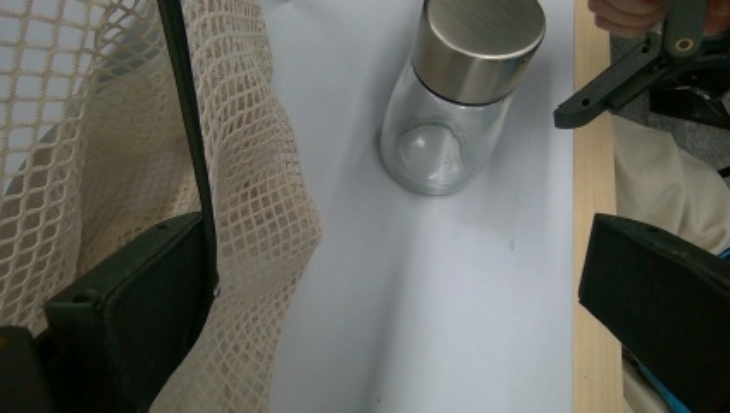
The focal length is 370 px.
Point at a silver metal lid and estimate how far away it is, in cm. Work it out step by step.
Location: (479, 35)
Edge pixels: (414, 52), (532, 52)
Span in the image = 532 - 414 = 118 px
Actual span ≈ 4.8 cm
Distance = focal length * actual span / span in the image = 370 * 4.8 / 118 = 15.1 cm
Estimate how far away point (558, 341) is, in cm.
20.1
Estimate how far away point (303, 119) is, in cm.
25.5
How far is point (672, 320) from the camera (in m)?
0.068
